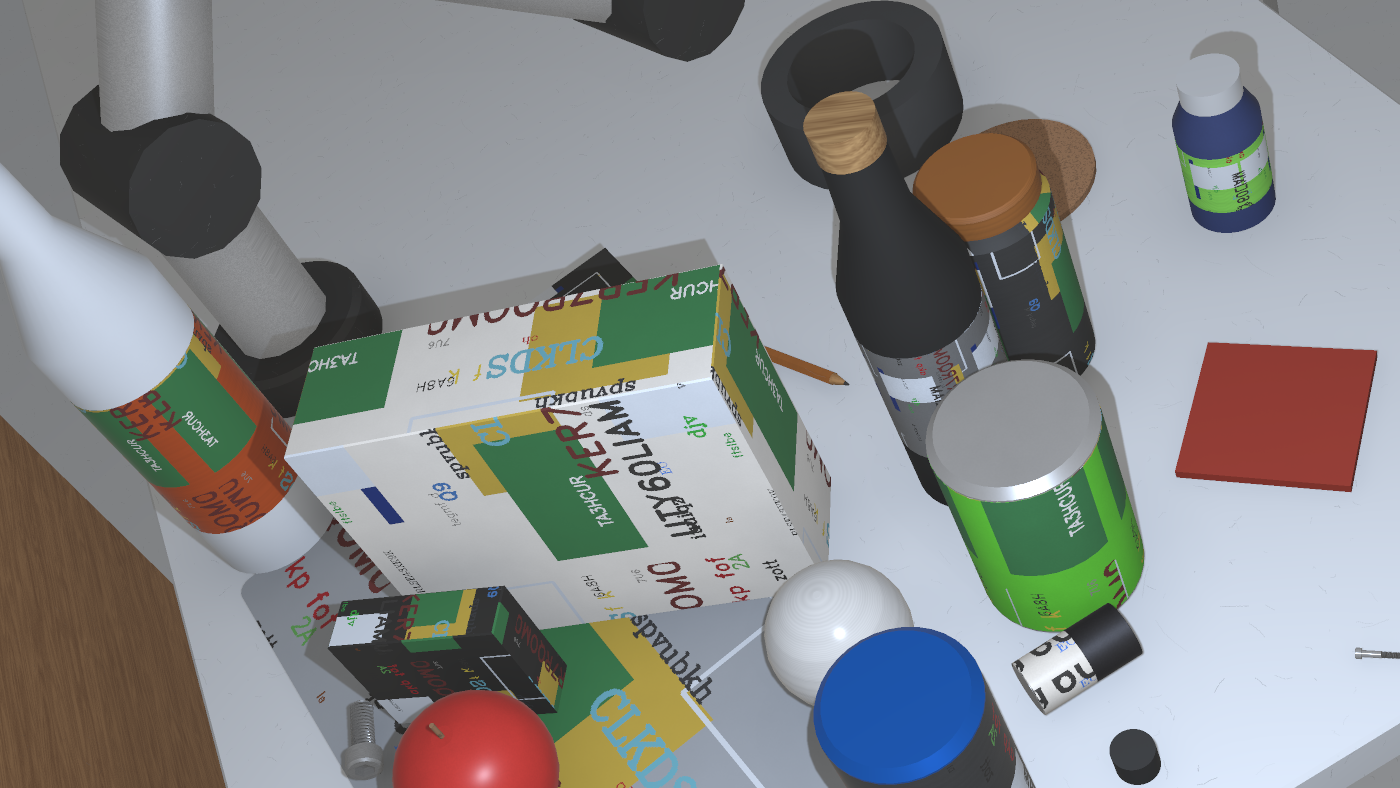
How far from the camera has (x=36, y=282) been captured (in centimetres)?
86.0

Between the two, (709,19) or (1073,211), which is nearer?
(1073,211)

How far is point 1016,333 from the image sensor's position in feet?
2.796

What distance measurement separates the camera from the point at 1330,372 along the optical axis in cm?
83.8

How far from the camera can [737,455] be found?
0.789m

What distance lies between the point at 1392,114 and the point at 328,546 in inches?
24.09

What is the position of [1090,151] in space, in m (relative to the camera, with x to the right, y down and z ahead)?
(0.213, -0.132, 0.984)

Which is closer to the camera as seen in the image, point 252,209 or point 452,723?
point 452,723

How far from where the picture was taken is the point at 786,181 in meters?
1.063

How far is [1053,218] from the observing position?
825mm

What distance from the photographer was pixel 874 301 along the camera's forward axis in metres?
0.767

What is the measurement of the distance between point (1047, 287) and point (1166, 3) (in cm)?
29.1

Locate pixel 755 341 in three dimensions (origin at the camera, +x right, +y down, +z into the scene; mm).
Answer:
(25, -24, 821)

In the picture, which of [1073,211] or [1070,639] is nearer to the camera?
[1070,639]

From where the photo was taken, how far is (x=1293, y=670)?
756 millimetres

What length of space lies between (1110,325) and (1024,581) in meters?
0.187

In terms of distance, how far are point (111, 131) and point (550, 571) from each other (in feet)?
1.131
